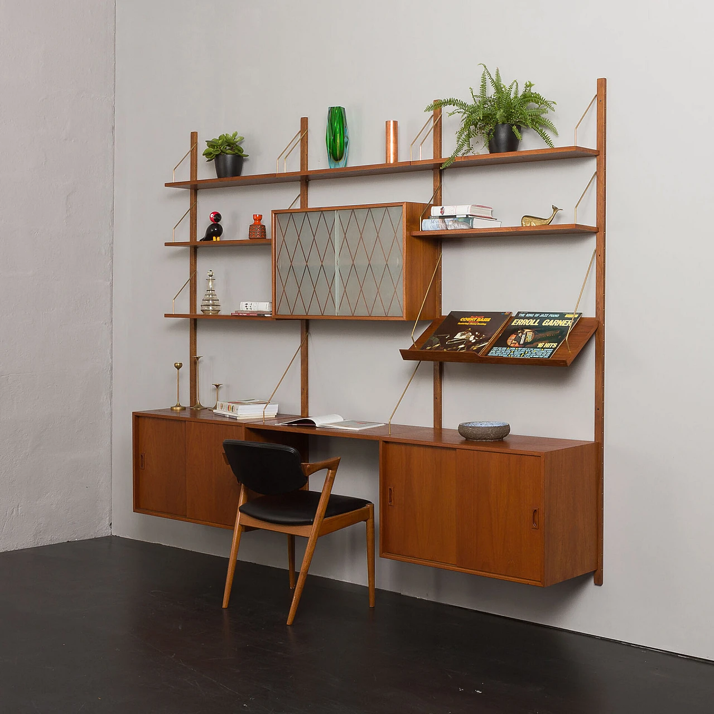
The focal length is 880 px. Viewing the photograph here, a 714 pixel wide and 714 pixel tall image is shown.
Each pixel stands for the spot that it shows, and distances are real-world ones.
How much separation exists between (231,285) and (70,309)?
3.88ft

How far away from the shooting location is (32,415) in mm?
5539

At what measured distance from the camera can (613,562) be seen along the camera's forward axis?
3850 millimetres

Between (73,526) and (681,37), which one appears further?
(73,526)

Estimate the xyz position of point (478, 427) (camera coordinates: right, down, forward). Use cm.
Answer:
(53, 31, 387)

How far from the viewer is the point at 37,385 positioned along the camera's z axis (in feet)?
18.2

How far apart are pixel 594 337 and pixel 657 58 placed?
1193mm

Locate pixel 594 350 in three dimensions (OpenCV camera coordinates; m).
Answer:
(1.05, -0.03, 3.89)

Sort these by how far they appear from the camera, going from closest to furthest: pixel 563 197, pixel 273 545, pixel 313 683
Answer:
pixel 313 683 < pixel 563 197 < pixel 273 545

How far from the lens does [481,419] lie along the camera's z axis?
4281mm

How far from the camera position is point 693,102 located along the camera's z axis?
360cm

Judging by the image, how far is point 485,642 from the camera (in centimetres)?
385

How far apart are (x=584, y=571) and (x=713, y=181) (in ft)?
5.62

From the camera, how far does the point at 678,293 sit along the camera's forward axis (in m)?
3.66

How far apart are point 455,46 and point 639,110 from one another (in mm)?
1026

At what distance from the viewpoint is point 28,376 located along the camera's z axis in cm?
551

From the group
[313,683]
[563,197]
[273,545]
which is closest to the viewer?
[313,683]

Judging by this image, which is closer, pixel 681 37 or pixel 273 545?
pixel 681 37

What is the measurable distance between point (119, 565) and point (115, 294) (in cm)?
184

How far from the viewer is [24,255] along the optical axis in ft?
18.0

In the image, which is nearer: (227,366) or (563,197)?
(563,197)

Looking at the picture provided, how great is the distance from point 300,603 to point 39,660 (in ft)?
4.20

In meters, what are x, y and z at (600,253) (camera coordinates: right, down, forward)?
(1.07, -0.45, 3.87)
